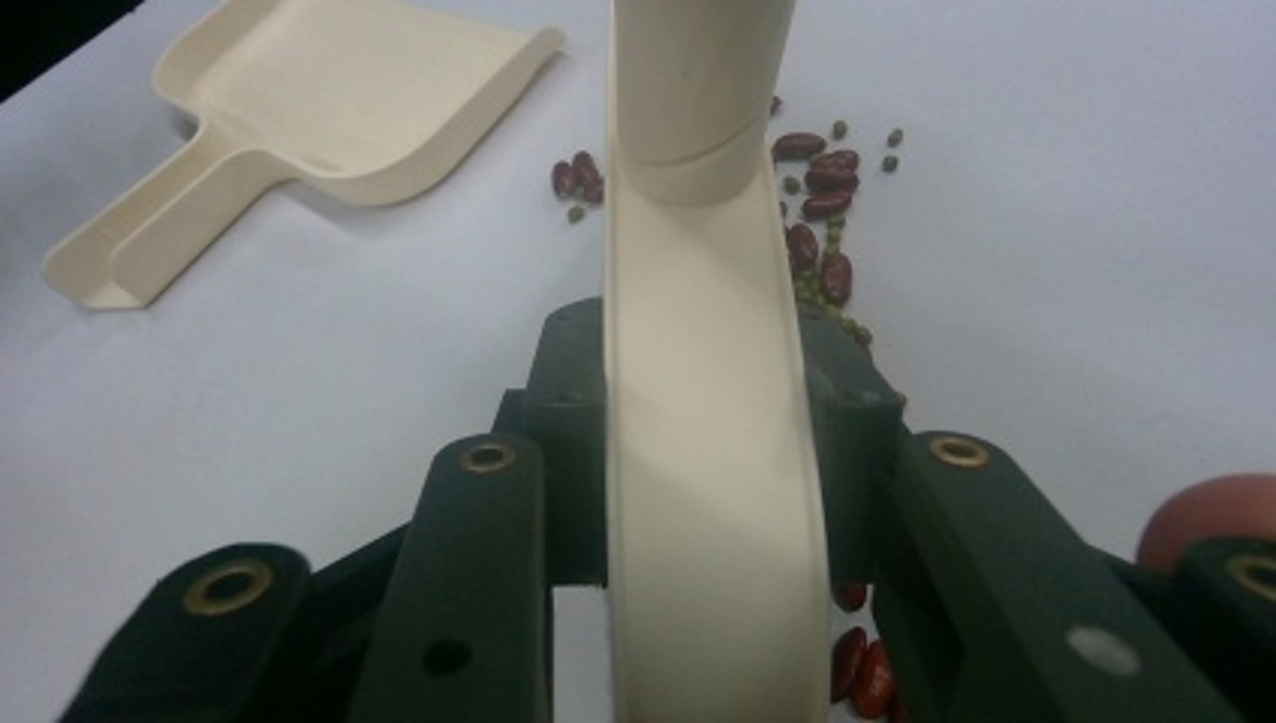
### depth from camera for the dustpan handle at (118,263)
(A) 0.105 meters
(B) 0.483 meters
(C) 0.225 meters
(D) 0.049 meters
C

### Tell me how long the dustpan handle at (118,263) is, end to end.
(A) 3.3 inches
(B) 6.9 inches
A

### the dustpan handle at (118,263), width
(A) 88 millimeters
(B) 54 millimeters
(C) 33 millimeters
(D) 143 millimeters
C

